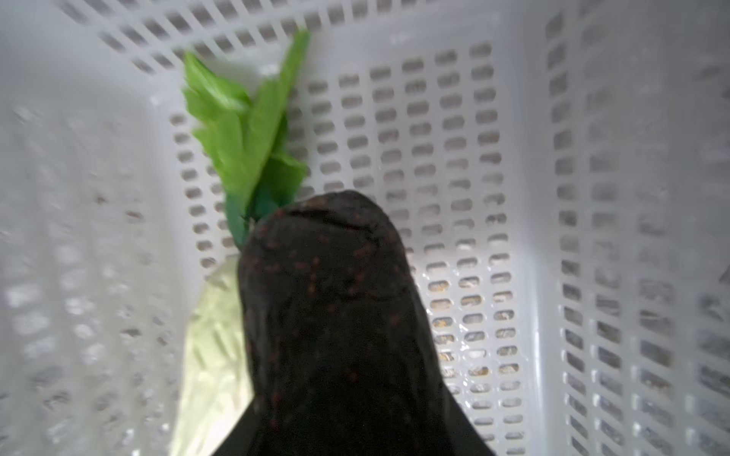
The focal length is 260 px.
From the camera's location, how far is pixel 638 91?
3.02 inches

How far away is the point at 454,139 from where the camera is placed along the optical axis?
0.414ft

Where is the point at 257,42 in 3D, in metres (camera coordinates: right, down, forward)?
(-0.044, -0.078, 0.118)

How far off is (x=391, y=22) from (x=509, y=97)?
63mm

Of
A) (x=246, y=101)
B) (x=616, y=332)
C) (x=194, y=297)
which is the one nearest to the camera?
(x=616, y=332)

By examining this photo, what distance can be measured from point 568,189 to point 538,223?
0.063 feet

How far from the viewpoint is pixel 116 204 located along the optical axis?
12.2 centimetres

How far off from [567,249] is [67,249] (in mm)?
209

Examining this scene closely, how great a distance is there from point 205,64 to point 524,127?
151 millimetres

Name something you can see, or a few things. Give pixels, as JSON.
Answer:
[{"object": "dark avocado", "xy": [336, 315]}]

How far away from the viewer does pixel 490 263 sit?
0.131 metres

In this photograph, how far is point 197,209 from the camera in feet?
0.470

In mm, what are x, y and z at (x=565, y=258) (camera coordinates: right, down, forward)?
(93, 15, 111)

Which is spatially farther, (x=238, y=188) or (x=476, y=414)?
(x=476, y=414)

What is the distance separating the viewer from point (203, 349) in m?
0.102

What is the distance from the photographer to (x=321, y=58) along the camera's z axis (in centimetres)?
12.6

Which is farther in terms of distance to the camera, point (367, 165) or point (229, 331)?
point (367, 165)

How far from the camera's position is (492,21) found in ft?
0.366
